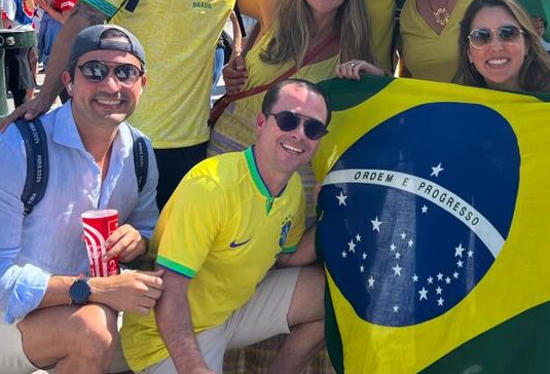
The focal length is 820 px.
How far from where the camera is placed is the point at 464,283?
9.39 feet

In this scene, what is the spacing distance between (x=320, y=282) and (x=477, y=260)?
64 centimetres

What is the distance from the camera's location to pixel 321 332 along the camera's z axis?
10.5 feet

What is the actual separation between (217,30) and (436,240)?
1355 millimetres

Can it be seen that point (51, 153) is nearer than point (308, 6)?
Yes

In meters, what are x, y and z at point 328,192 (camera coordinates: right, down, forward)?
(0.21, 0.02, 3.22)

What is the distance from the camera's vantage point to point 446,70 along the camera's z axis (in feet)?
11.5

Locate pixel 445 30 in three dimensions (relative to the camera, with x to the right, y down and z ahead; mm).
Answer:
(740, -681, 3506)

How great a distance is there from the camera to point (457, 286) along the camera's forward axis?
9.43ft

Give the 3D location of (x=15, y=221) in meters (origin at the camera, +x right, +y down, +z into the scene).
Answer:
(-0.82, 0.11, 2.75)

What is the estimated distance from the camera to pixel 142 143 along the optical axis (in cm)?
313

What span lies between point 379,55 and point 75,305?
5.67 ft

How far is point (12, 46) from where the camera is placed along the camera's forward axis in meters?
4.60

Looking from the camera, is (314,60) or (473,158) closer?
(473,158)

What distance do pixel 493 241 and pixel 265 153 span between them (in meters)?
0.85

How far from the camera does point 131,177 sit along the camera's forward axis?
3054mm

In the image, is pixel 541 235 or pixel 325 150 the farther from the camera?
pixel 325 150

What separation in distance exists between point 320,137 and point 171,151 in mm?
886

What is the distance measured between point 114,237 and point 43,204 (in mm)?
255

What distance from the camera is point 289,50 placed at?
3.42 meters

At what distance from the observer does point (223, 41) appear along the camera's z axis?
870cm
